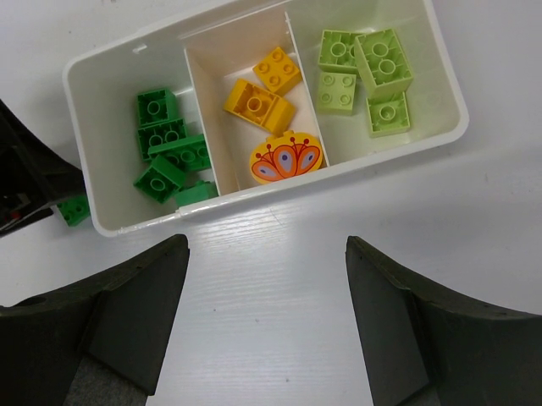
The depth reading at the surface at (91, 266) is 35 centimetres.
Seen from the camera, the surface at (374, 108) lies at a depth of 29 centimetres.
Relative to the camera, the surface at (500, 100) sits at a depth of 29 centimetres.
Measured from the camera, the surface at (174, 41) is 26 centimetres away.
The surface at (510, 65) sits 28 centimetres from the camera.
